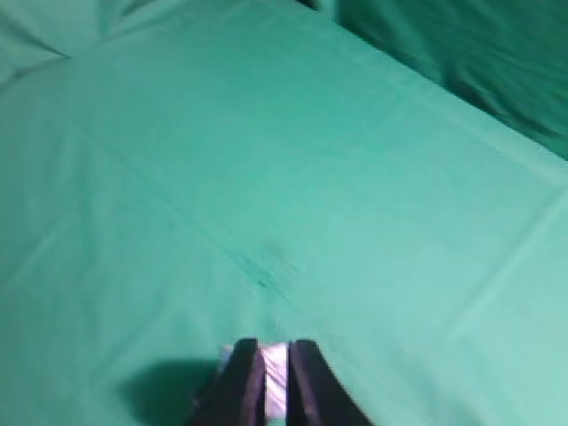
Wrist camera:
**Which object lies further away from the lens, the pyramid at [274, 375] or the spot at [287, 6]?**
the spot at [287, 6]

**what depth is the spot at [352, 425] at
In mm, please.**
82 millimeters

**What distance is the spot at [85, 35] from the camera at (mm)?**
749 millimeters

